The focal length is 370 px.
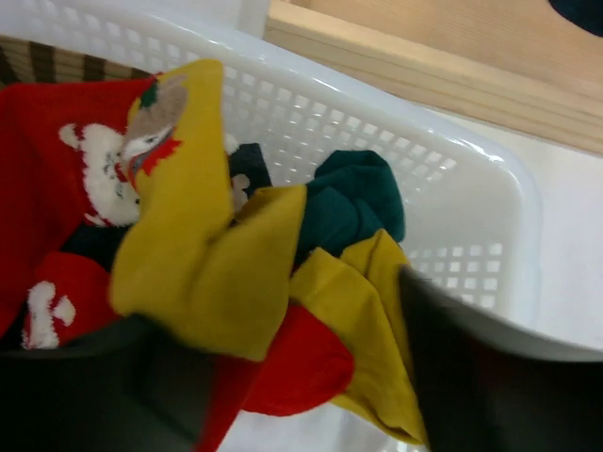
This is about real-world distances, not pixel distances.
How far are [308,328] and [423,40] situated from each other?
0.284 meters

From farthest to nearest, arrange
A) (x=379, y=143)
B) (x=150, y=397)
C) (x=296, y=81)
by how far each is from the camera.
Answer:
(x=379, y=143) > (x=296, y=81) > (x=150, y=397)

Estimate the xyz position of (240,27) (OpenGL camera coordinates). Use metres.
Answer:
(-0.055, 0.166, -0.304)

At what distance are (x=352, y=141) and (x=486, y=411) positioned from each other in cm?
17.1

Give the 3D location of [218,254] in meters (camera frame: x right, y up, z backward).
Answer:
(-0.027, -0.009, -0.114)

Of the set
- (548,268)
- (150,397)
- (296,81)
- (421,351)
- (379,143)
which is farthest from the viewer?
(548,268)

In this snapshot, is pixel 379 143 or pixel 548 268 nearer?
pixel 379 143

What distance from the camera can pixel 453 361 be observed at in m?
0.089

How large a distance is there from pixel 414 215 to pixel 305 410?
0.148m

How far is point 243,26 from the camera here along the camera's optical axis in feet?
1.000

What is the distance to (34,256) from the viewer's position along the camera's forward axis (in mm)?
179

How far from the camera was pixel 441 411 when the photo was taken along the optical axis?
0.098 meters

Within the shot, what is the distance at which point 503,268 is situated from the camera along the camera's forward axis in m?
0.201

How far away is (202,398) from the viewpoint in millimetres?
117

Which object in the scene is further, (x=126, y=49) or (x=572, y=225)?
(x=572, y=225)

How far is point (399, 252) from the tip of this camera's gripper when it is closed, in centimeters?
7.0

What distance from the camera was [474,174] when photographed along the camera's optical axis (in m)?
0.215

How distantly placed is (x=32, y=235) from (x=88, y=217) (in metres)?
0.028

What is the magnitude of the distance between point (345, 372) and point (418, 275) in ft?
0.336

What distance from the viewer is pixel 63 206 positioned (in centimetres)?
17.8

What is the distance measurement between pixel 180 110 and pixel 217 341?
0.083m

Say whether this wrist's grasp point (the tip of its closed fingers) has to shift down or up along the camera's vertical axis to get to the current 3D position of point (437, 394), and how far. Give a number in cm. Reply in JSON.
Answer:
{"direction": "down", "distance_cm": 2.7}

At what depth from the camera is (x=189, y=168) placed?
120 mm

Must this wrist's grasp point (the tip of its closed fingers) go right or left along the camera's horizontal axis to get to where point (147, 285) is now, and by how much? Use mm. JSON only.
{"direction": "left", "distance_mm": 47}

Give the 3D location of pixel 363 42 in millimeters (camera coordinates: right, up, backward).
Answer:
(41, 134, -266)

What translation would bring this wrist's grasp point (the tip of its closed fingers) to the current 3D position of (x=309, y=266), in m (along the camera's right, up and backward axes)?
(0.001, -0.001, -0.043)

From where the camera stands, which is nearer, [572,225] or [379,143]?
[379,143]
